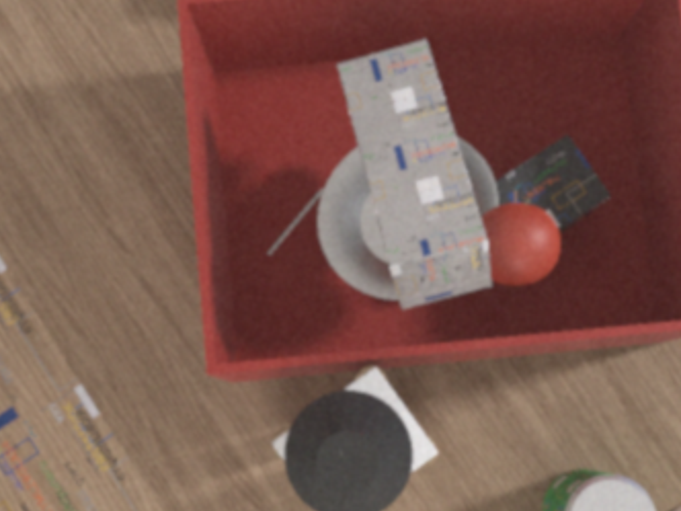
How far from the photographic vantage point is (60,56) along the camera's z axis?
1.022 meters

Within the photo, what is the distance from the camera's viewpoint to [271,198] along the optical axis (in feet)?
3.265

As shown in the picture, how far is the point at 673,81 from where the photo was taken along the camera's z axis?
87.3 cm

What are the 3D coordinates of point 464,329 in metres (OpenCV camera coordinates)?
(0.114, 0.068, 0.974)

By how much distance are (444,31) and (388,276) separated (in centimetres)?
23.4

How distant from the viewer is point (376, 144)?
0.785m

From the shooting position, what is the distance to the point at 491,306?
0.977 m

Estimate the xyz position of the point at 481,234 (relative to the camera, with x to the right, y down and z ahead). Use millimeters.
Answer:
(98, -14, 741)

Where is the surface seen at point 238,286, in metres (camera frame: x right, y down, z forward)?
(-0.094, 0.029, 0.983)

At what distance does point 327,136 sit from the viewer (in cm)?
100.4

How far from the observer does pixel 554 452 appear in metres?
0.959

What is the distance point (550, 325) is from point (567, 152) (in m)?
0.162

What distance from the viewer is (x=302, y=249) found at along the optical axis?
987 millimetres

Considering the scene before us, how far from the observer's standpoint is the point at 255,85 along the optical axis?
3.321 ft
